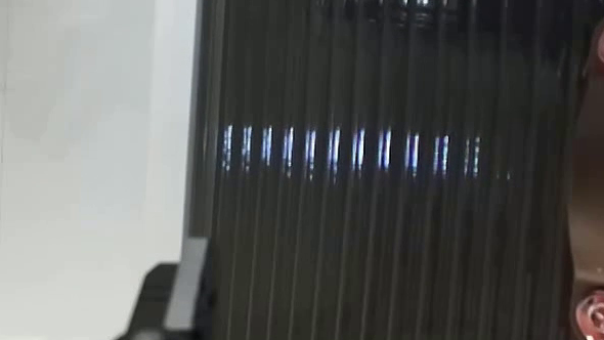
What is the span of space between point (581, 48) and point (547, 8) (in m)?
0.02

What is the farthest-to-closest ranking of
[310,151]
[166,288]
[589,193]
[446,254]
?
[310,151] > [446,254] > [589,193] > [166,288]

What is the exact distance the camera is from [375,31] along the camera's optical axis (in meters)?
0.28

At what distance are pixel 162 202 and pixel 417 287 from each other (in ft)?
0.45

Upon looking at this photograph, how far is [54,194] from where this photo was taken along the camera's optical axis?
3.748 ft

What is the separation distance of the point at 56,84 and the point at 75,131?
93 mm

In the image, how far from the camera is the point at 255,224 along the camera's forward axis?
312 millimetres

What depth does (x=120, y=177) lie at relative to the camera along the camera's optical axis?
1.01m

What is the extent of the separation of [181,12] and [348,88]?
10.1 centimetres

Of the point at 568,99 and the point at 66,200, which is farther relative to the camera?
the point at 66,200

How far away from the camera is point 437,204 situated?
0.846 ft

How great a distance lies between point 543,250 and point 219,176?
0.15 meters

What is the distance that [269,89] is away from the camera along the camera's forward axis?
0.31 metres

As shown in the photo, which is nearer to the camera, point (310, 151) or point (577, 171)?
point (577, 171)

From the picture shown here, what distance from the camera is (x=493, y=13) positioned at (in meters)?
0.25

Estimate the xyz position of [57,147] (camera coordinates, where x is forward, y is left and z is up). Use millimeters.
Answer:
(1138, 374, 34)

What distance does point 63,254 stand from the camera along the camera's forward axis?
3.682 feet

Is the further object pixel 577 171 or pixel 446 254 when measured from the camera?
pixel 446 254

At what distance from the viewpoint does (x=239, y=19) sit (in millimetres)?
322

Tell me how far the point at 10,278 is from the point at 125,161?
40.8 cm

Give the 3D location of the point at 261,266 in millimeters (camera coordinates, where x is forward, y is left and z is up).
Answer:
(309, 17, -40)

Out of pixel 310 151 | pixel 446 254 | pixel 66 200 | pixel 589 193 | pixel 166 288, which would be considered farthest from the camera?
pixel 66 200

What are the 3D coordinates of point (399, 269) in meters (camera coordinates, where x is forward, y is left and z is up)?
(0.267, -0.034, -0.035)
